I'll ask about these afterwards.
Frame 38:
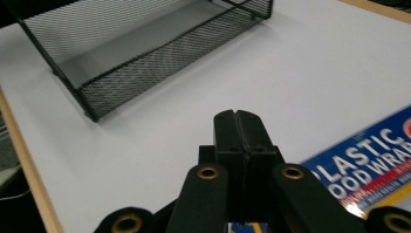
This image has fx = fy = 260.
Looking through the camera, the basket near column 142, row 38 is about 0.412 m away.
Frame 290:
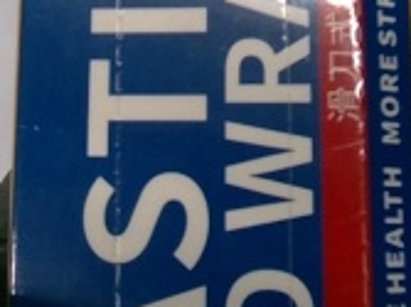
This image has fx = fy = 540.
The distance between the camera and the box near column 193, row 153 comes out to 0.072 m.
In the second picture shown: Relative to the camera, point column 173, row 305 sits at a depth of 0.070 m.
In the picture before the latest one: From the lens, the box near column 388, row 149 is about 0.237 m away.
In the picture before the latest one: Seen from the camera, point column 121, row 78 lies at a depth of 0.283 m.
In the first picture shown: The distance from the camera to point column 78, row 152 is 0.273 m.
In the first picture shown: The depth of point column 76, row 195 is 0.242 m.
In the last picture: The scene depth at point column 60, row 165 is 0.072 m.
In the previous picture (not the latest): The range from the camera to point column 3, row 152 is 1.161 m.
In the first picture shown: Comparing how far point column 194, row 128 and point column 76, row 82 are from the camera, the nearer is point column 194, row 128.
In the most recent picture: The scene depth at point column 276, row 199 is 0.072 m.
